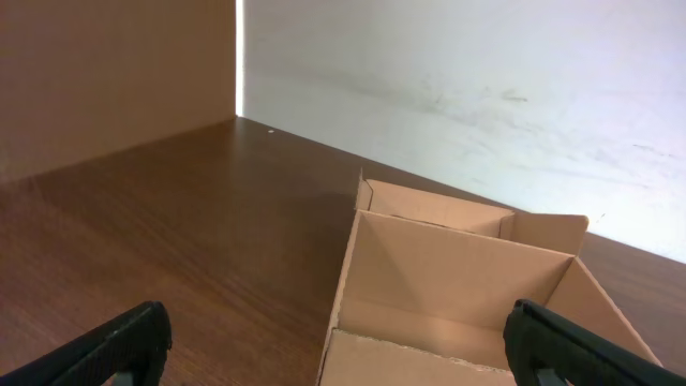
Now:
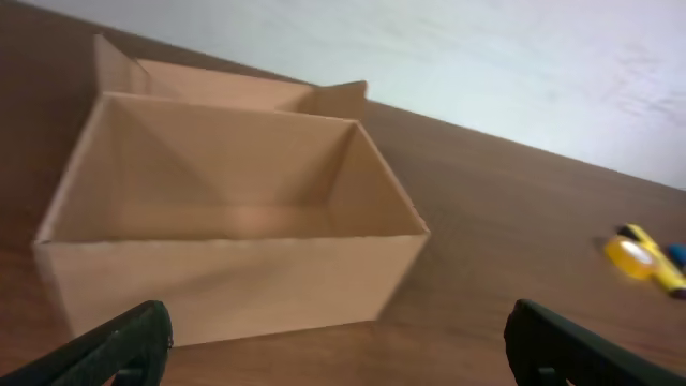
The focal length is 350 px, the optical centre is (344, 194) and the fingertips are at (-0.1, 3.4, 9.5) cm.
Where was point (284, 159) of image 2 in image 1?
[491, 281]
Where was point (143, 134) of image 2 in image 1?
[376, 244]
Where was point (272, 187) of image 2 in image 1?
[471, 305]
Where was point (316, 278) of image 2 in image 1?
out of view
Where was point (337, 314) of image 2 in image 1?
out of view
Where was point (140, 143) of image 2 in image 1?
[372, 250]
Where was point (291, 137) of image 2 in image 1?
[502, 262]
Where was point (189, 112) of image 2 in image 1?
[417, 231]
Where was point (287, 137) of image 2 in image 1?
[499, 262]
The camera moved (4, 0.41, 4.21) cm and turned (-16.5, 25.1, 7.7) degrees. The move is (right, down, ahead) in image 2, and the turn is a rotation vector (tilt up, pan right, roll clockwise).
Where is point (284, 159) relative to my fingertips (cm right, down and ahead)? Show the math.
Same point in image 1: (491, 281)
Lens distortion: small
With the camera's turn undone = (491, 281) rotated by (16.5, -25.1, -7.7) degrees = (331, 166)
Shift in x = 331 − 284 = 47 px
Pixels from centre = 331 − 344 = -13 px
Depth = (focal length × move right − pixels from centre × move ahead) / shift = (350 × 4 − (-13) × 4.21) / 47 = (1400 − (-54.73)) / 47 = 1454.73 / 47 = 31.0 cm
Right of the camera = (x − centre x) × depth / focal length = (284 − 344) × 31.0 / 350 = -5.3 cm
Down from the camera = (y − centre y) × depth / focal length = (159 − 194) × 31.0 / 350 = -3.1 cm
Offset = (right, down, depth) − fingertips = (-5.3, -3.1, 31.0) − (-0.1, 3.4, 9.5) = (-5.2, -6.5, 21.5) cm
Is that point where the fingertips would close? no
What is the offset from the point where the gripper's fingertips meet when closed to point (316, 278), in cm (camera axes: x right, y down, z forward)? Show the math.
Same point in image 1: out of view, so can't triangulate
Depth ≈ 20.9 cm
Right of the camera = (x − centre x) × depth / focal length = (316 − 344) × 20.9 / 350 = -1.7 cm
Down from the camera = (y − centre y) × depth / focal length = (278 − 194) × 20.9 / 350 = 5.0 cm
Offset = (right, down, depth) − fingertips = (-1.7, 5.0, 20.9) − (-0.1, 3.4, 9.5) = (-1.6, 1.6, 11.4) cm
Is that point where the fingertips would close? no
